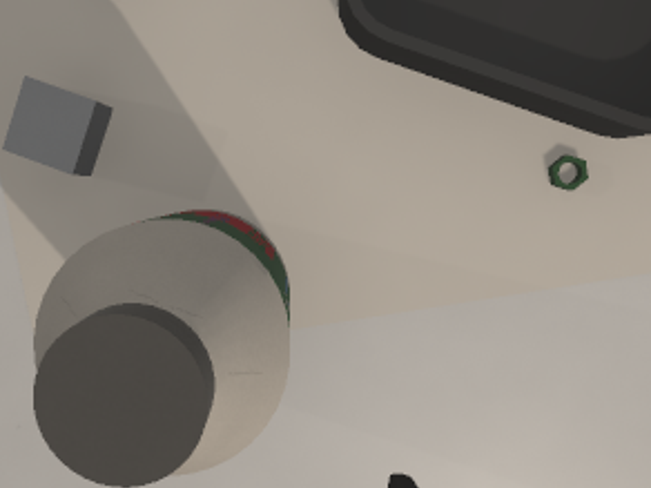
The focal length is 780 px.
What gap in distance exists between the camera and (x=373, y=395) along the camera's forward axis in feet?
0.875

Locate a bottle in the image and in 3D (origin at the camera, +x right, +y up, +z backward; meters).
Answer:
(148, 362), at (-0.029, -0.020, -0.126)

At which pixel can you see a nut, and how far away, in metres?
[578, 177], 0.261 metres

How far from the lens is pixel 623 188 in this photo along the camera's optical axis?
0.265 metres

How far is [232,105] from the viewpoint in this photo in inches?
10.11

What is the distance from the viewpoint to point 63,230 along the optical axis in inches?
10.11

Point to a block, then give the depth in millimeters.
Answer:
(56, 128), 231 millimeters

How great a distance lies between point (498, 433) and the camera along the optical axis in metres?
0.269

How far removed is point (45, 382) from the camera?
0.125 metres

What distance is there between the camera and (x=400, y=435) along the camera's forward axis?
268mm
